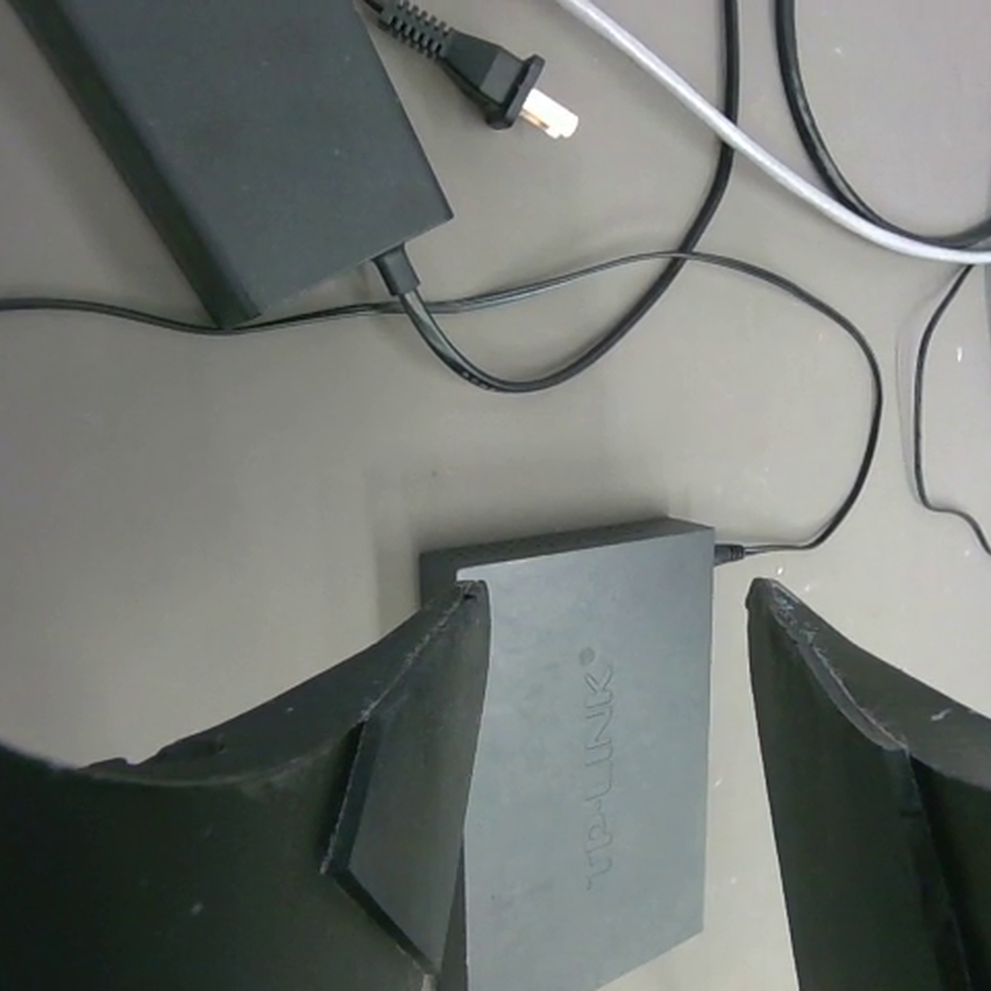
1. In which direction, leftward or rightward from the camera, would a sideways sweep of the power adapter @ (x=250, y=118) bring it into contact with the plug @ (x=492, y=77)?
rightward
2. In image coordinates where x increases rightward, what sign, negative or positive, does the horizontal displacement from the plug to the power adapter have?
negative
